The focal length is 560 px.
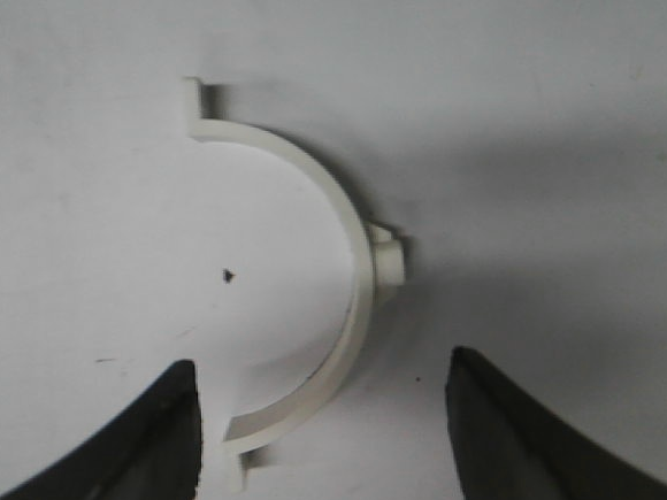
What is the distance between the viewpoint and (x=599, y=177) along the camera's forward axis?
230 mm

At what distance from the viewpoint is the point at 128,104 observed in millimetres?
216

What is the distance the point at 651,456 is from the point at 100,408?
0.737 feet

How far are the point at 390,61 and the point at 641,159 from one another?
108mm

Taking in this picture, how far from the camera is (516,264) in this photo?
230 millimetres

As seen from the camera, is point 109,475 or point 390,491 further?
point 390,491

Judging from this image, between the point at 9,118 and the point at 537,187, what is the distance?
206 mm

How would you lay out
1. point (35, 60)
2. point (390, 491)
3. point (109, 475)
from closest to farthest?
point (109, 475), point (35, 60), point (390, 491)

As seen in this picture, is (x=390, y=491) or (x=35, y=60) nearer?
(x=35, y=60)

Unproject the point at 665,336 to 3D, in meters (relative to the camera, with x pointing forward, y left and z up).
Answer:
(0.237, -0.135, -0.035)

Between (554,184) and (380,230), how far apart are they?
2.94 inches

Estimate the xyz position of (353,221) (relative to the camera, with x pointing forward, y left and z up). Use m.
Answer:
(0.203, -0.007, 0.010)

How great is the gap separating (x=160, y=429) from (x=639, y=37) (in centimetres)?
23.3

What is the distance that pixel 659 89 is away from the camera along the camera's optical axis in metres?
0.230

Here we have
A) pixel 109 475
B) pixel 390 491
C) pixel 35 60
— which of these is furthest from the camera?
pixel 390 491

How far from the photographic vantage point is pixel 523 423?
85mm

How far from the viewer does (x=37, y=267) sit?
218 millimetres

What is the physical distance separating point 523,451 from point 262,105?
172 mm

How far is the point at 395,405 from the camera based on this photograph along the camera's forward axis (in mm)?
232

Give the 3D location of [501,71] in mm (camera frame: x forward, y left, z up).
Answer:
(225, -66, 70)

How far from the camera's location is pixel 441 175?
226mm

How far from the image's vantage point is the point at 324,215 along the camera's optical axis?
22.4 cm

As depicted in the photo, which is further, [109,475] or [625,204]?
[625,204]
